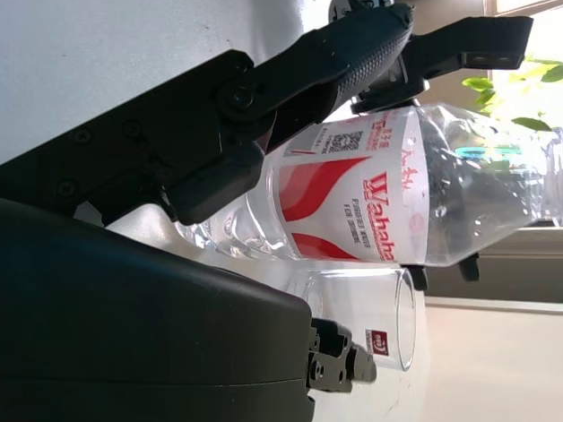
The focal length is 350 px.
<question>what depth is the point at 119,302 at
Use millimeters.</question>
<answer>About 54 millimeters.</answer>
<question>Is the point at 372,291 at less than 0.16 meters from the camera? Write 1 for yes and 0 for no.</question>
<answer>0</answer>
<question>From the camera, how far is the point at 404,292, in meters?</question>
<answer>Approximately 0.27 meters.</answer>
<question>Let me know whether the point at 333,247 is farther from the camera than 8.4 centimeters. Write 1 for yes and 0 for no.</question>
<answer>1</answer>
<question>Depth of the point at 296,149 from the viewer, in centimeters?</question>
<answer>I'd say 14 centimeters.</answer>
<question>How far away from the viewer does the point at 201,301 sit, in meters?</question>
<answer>I'd estimate 0.06 meters.</answer>
